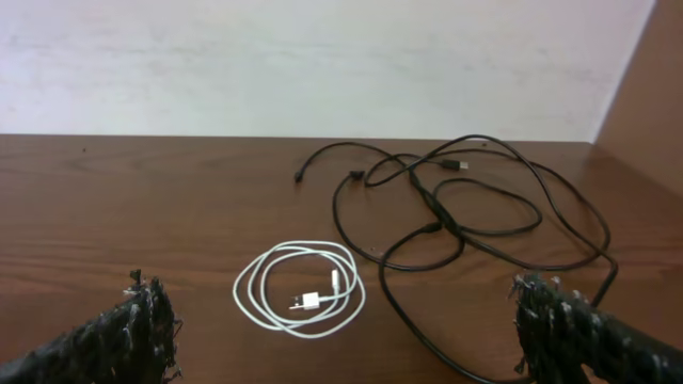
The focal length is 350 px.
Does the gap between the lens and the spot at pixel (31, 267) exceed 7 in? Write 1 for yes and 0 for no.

1

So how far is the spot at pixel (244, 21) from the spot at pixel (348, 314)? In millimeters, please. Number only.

441

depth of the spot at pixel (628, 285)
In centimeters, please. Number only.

33.2

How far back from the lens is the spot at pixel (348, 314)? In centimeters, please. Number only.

29.2

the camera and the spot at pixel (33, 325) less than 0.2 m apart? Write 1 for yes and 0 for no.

0

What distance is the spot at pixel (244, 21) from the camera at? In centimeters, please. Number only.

51.0

